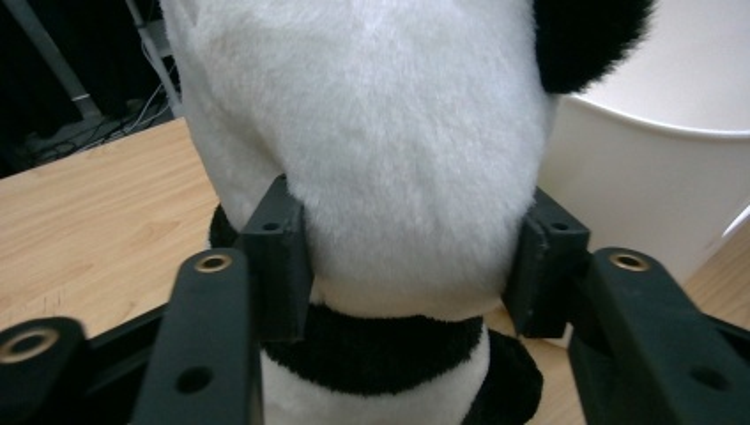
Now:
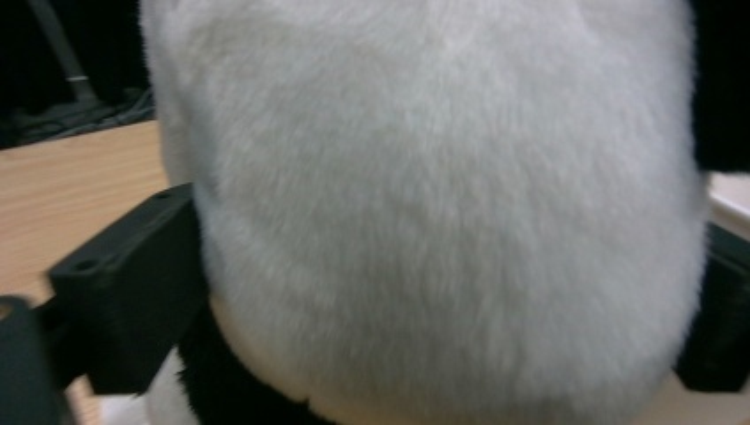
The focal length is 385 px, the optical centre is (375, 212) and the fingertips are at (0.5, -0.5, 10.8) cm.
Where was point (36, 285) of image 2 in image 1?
[84, 277]
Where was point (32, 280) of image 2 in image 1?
[80, 274]
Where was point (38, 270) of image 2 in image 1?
[84, 263]
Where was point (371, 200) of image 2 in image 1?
[330, 131]
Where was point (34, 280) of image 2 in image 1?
[82, 273]
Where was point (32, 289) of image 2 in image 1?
[83, 280]
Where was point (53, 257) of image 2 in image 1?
[95, 252]
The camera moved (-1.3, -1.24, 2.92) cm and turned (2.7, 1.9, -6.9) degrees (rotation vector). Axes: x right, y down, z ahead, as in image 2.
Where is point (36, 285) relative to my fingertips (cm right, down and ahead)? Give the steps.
Match in image 1: (84, 277)
Lens distortion: small
Corrected for the turn = (84, 277) rotated by (-2.7, -1.9, 6.9) degrees = (54, 260)
Disparity in y = 260 - 285 = -25 px
Pixels from centre = 260 - 212 = 48 px
Depth = (focal length * move down - pixels from centre * move ahead) / disparity = (385 * (-1.24) - 48 * 2.92) / (-25) = (-477.4 - 140.16) / (-25) = -617.56 / (-25) = 24.7 cm
Right of the camera ≈ -22.0 cm
Down from the camera ≈ 4.7 cm
From the fingertips = (right, down, depth) - fingertips = (-22.0, 4.7, 24.7) - (0.5, -0.5, 10.8) = (-22.5, 5.2, 13.9) cm
Is that point where the fingertips would close? no
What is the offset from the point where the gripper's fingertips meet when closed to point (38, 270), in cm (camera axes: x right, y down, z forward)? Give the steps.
Match in image 1: (84, 263)
Lens distortion: small
Corrected for the turn = (84, 263) rotated by (-2.7, -1.9, 6.9) degrees = (56, 246)
Disparity in y = 246 - 270 = -24 px
Pixels from centre = 246 - 212 = 34 px
Depth = (focal length * move down - pixels from centre * move ahead) / disparity = (385 * (-1.24) - 34 * 2.92) / (-24) = (-477.4 - 99.28) / (-24) = -576.68 / (-24) = 24.0 cm
Right of the camera ≈ -21.3 cm
Down from the camera ≈ 3.6 cm
From the fingertips = (right, down, depth) - fingertips = (-21.3, 3.6, 24.0) - (0.5, -0.5, 10.8) = (-21.8, 4.1, 13.2) cm
Is that point where the fingertips would close? no
